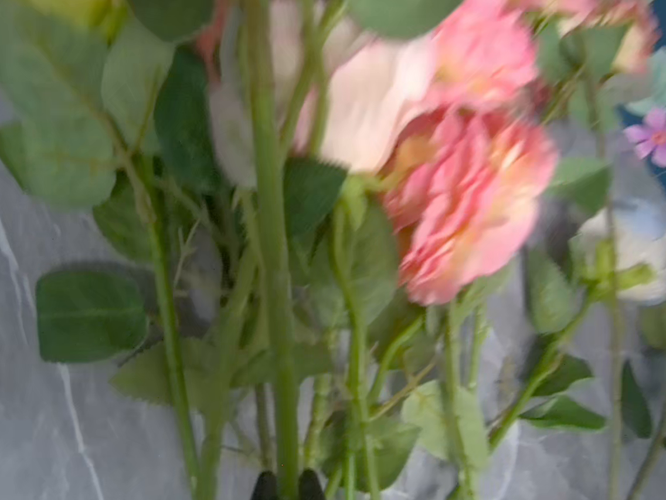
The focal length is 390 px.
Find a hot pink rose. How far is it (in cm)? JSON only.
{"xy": [472, 166], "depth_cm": 13.6}
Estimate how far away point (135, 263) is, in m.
0.154
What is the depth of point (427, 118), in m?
0.144
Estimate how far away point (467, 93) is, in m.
0.150
